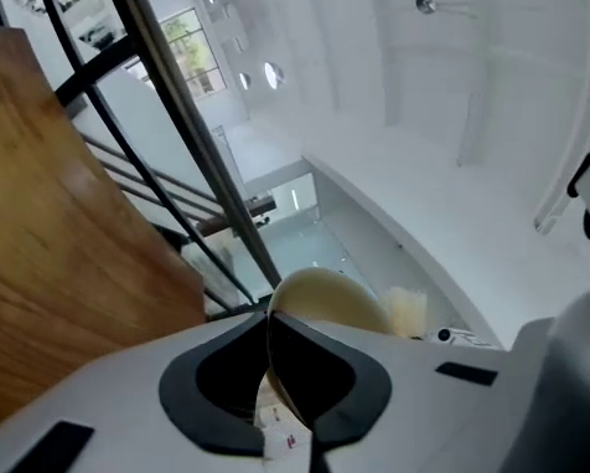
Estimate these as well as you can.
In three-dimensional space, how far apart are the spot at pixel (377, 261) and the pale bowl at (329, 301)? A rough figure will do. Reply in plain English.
Around 11 feet, point to point.
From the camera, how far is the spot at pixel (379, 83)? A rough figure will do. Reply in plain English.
Somewhere near 8 feet.
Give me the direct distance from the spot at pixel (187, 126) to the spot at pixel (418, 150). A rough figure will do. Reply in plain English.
The distance is about 9 feet.
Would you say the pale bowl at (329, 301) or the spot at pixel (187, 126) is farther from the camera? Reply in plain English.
the spot at pixel (187, 126)
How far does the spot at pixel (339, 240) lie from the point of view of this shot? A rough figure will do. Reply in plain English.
It's about 14 feet away.
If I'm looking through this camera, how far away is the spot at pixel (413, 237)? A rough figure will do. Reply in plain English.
Its depth is about 5 feet.
